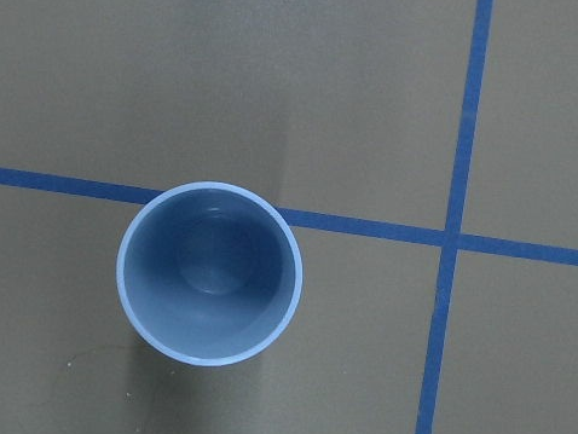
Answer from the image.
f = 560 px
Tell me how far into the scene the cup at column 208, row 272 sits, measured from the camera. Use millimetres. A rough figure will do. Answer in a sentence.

In camera coordinates, the cup at column 208, row 272 has a depth of 341 millimetres.

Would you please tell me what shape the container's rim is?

The rim is circular.

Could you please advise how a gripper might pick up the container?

Grip it gently by the rim.

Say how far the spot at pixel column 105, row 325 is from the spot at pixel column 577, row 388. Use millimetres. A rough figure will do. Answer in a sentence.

The segment joining the spot at pixel column 105, row 325 and the spot at pixel column 577, row 388 has a length of 299 millimetres.

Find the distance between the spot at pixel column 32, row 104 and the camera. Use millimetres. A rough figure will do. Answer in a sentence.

The spot at pixel column 32, row 104 is at a depth of 328 millimetres.

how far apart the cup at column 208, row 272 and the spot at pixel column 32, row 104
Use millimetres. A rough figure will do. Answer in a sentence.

Taking depth into account, the cup at column 208, row 272 and the spot at pixel column 32, row 104 are 148 millimetres apart.

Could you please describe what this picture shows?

A blue, round, open container seen from above sits on a grey surface marked with crossing blue lines.

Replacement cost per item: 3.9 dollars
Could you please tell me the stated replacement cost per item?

3.9 dollars

